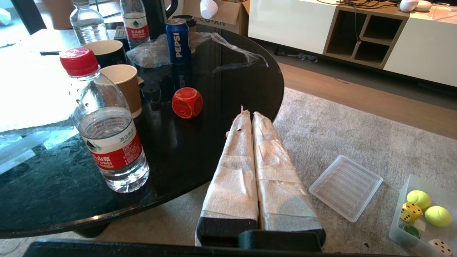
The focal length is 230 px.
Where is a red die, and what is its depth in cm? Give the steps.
Pixel: (186, 102)
Opposite edges: (187, 87), (187, 119)
Size in pixels = 119 - 87 = 32 px
Real size ~ 6.7 cm
Distance from the camera = focal length * real size / size in pixels = 230 * 6.7 / 32 = 48.2 cm
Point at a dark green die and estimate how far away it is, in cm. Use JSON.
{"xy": [411, 230], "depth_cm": 74.3}
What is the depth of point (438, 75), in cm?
131.2
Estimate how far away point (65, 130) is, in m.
0.457
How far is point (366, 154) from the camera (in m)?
1.027
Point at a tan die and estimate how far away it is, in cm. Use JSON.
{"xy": [440, 246], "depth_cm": 71.5}
